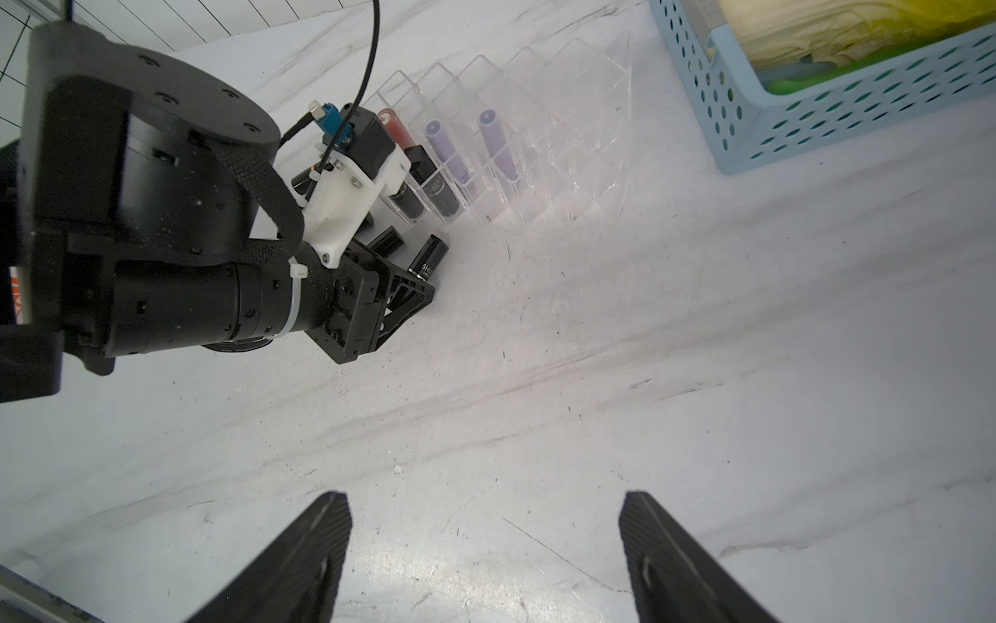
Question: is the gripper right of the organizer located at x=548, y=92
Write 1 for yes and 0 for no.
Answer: 0

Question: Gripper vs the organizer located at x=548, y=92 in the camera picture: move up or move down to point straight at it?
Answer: up

